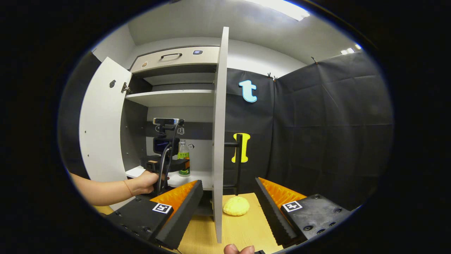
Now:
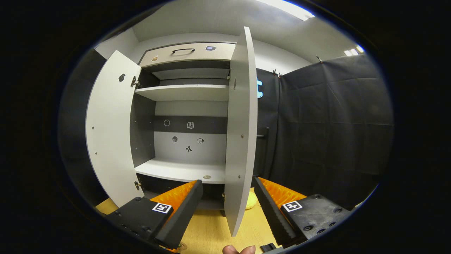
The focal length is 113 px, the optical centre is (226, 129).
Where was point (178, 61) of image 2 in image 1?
[166, 66]
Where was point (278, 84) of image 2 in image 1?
[273, 88]
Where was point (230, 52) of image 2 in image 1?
[216, 55]
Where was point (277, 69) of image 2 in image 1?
[272, 72]
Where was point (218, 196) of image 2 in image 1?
[207, 202]
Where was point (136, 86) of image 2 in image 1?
[127, 92]
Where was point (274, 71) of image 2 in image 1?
[269, 74]
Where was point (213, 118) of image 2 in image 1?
[203, 123]
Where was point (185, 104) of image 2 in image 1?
[176, 109]
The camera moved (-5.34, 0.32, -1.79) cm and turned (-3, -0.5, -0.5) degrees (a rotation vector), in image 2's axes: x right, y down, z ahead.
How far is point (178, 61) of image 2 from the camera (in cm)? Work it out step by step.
In image 1: (166, 66)
Lens distortion: too large to triangulate
Estimated depth: about 40.8 cm
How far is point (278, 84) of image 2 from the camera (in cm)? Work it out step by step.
In image 1: (273, 88)
Lens distortion: too large to triangulate
Estimated depth: about 115.4 cm
